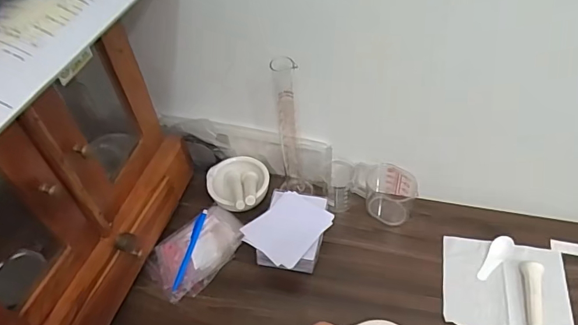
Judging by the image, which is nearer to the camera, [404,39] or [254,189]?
[404,39]

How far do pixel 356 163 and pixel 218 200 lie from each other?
23.3 centimetres

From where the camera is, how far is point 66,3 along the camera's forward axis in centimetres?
41.4

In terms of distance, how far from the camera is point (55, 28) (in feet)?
1.289

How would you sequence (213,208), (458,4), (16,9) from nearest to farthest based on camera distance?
1. (16,9)
2. (458,4)
3. (213,208)

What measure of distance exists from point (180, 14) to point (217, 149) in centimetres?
23.8

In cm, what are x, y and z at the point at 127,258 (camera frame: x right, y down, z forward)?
(-21.6, 12.9, 59.8)

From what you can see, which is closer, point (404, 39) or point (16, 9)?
point (16, 9)

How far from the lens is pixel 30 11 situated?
40.0 cm

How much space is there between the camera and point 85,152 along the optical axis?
488mm

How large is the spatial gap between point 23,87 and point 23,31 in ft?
0.219

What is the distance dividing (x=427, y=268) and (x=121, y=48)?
1.659ft

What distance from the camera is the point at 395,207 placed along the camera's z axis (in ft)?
2.307

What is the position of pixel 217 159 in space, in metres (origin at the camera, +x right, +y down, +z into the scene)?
(-0.123, -0.005, 0.763)

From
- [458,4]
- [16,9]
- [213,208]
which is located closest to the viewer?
[16,9]

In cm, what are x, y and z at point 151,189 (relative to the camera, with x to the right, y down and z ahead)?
(-19.8, 3.8, 64.0)

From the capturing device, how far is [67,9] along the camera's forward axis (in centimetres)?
41.1

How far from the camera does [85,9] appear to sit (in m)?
0.419

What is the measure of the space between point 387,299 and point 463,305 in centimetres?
10.3

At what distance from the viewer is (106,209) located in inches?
22.81

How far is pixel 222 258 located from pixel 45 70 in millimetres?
376

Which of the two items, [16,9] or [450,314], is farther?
[450,314]

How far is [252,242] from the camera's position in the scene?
25.02 inches
